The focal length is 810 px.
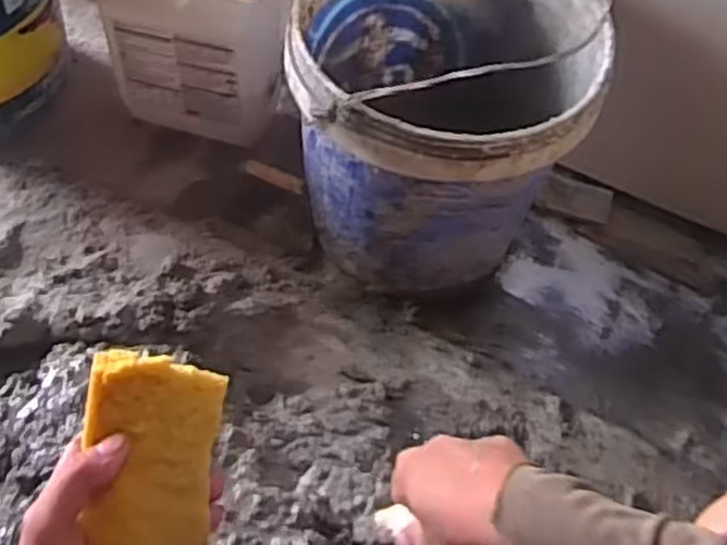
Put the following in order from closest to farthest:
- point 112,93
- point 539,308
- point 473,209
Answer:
point 473,209, point 539,308, point 112,93

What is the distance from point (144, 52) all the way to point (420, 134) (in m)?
0.44

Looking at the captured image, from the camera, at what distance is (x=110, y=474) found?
16.77 inches

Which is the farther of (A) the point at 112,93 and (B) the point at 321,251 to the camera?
(A) the point at 112,93

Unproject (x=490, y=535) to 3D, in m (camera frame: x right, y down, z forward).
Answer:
(0.070, 0.148, 0.470)

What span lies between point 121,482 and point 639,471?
60.5cm

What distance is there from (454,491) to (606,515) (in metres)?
0.08

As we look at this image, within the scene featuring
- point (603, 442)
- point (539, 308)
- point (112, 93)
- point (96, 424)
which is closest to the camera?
point (96, 424)

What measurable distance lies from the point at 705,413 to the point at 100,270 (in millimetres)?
700

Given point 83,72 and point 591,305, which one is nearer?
point 591,305

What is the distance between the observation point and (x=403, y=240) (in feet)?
2.74

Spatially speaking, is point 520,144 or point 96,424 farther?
point 520,144

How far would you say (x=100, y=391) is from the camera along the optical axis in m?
0.43

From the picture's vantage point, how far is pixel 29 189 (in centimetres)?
99.0

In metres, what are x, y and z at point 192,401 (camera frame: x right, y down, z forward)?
(-0.098, 0.074, 0.452)

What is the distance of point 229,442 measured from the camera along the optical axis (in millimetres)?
736

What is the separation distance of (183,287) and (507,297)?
1.253 feet

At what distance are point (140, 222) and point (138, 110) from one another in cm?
18.1

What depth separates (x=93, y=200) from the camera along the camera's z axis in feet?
3.26

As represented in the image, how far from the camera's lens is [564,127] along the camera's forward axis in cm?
73.4

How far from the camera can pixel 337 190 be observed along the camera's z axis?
837mm

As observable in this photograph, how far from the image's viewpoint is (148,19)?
921mm

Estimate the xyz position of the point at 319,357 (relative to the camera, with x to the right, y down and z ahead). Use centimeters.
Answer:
(-5.1, 9.4, 89.6)
